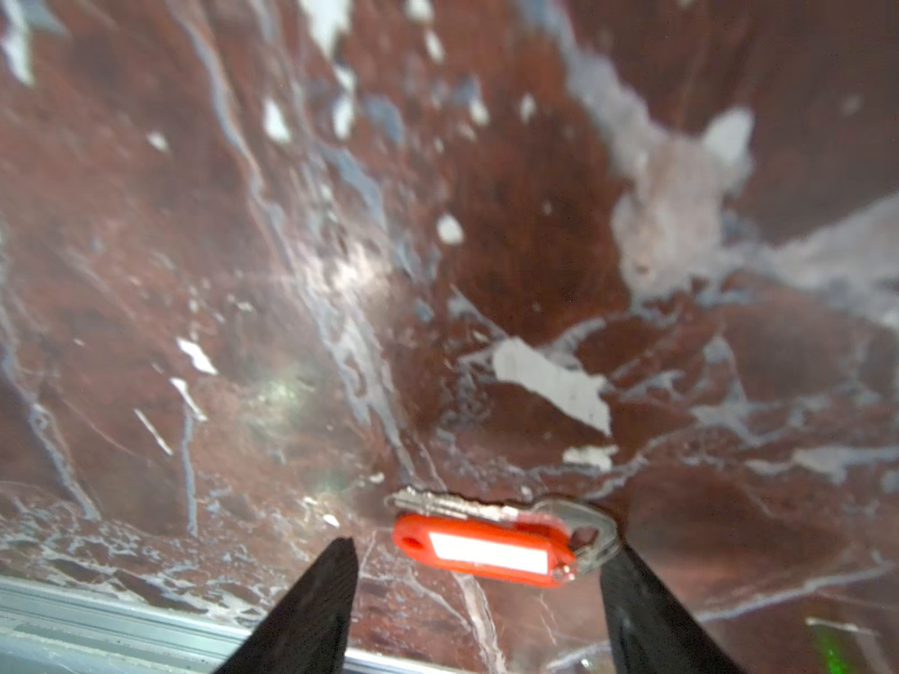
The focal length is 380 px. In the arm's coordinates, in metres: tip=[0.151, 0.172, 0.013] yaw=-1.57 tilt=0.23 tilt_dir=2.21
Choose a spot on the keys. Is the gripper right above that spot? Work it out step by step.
Keys: pixel (485, 551)
Going straight down, the gripper lands at: (470, 546)
Error right in the picture ≈ 0.004 m
Error up in the picture ≈ -0.001 m
Picture right, in the arm's axes = (cos(yaw), sin(yaw)) = (cos(-1.57), sin(-1.57)) = (0.001, -1.000)
Picture up, in the arm's axes = (-sin(yaw), cos(yaw)) = (1.000, 0.001)
Move = error right · picture right + error up · picture up = 0.004 · (0.001, -1.000) + (-0.001) · (1.000, 0.001) = (-0.001, -0.004) m
New position = tip + move = (0.151, 0.172) + (-0.001, -0.004) = (0.150, 0.168) m
Distance to move = √((-0.001)² + (-0.004)²) = 0.004 m
Lined up (within 0.02 m)? 0.004 < 0.02, so yes
